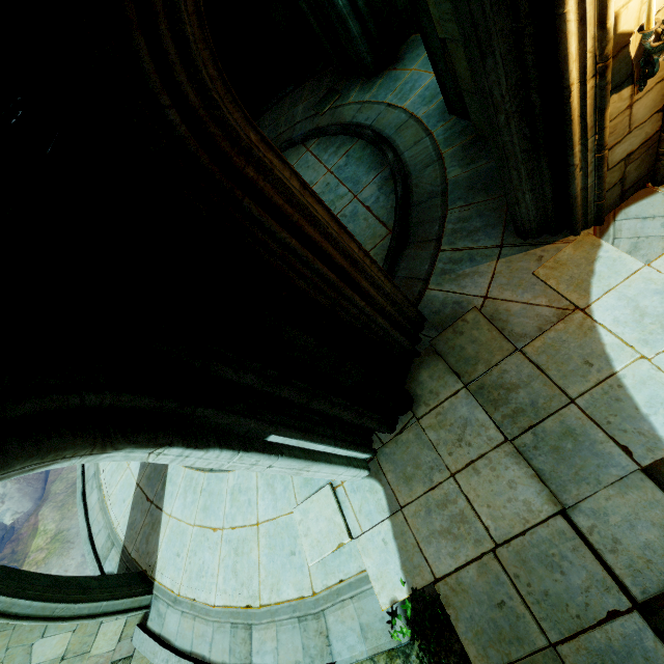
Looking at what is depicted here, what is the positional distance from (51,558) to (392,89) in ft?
136

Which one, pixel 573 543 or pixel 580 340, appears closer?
pixel 573 543

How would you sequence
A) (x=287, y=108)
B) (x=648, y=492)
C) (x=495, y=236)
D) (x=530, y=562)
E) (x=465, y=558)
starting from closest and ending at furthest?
(x=648, y=492) < (x=530, y=562) < (x=465, y=558) < (x=495, y=236) < (x=287, y=108)

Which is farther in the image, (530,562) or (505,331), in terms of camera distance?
(505,331)

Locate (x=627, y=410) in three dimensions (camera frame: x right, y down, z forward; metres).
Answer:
(2.99, 0.79, 3.36)

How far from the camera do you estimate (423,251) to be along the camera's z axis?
562 centimetres

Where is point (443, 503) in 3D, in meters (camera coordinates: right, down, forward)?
(1.34, 2.06, 3.98)

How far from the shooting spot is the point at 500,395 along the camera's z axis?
4094 mm

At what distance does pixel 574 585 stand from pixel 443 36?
713 centimetres

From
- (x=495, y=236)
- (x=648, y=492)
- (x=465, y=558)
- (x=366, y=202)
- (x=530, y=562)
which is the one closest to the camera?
(x=648, y=492)

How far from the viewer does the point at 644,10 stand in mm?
2535

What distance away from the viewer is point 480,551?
3604 millimetres

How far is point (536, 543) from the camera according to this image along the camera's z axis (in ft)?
11.0

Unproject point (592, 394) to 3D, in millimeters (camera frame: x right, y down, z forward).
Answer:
(2801, 674, 3564)

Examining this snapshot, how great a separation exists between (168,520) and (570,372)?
7493 millimetres

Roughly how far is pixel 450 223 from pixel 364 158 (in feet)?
11.0

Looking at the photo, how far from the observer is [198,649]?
5184mm

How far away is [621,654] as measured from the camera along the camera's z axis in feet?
9.11

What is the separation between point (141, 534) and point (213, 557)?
2.44 metres

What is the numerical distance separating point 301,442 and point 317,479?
1.82 metres

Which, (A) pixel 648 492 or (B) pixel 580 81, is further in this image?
(A) pixel 648 492

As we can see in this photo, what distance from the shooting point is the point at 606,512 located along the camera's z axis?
3.14 m

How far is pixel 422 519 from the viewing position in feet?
13.3
